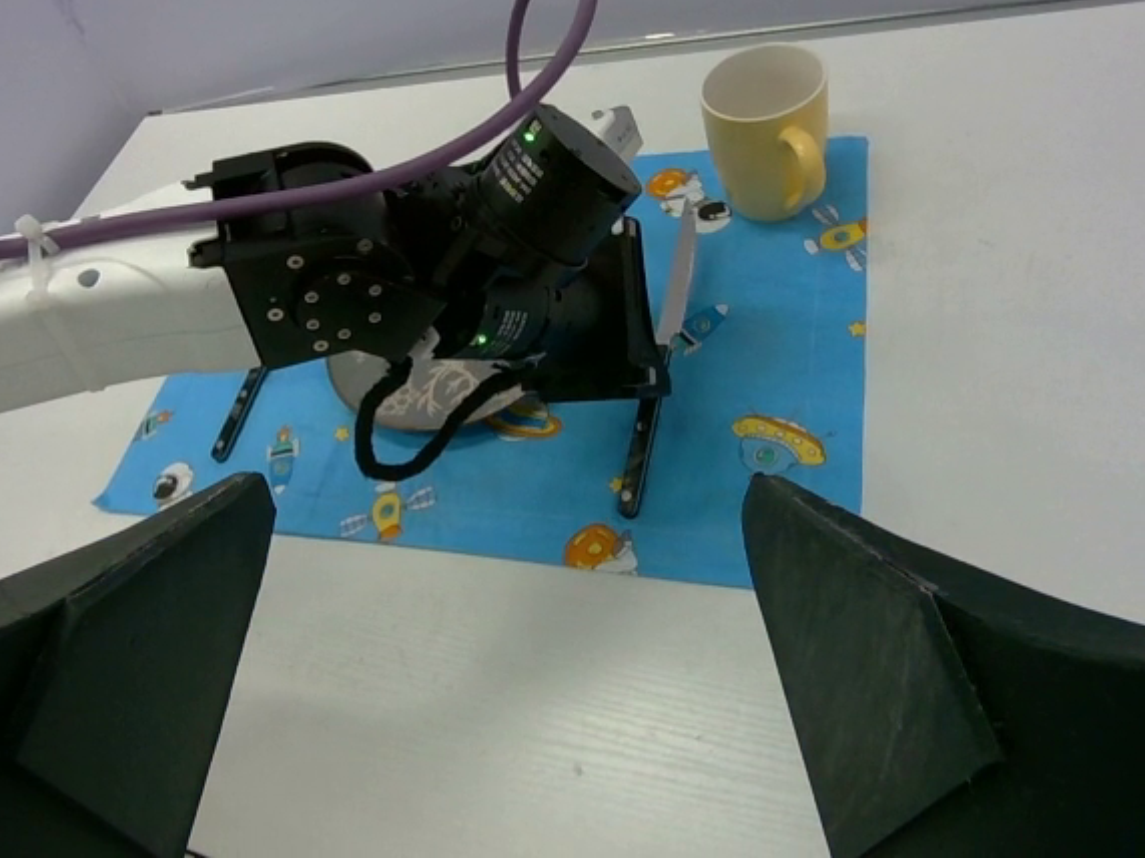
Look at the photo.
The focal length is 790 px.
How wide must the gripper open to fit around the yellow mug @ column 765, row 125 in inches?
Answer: 3.0in.
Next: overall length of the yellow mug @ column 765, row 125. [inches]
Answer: 4.6in.
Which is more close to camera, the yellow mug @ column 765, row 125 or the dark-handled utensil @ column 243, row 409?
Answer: The yellow mug.
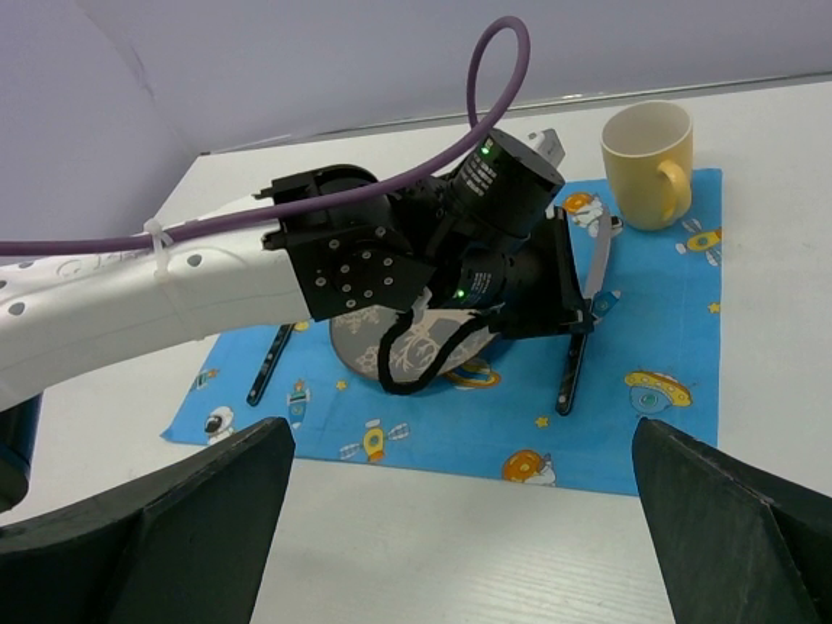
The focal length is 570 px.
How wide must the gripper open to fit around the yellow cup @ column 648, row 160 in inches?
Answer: 2.9in.
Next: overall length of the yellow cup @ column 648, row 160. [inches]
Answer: 4.6in.
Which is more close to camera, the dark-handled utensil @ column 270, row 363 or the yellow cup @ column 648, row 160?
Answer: The yellow cup.
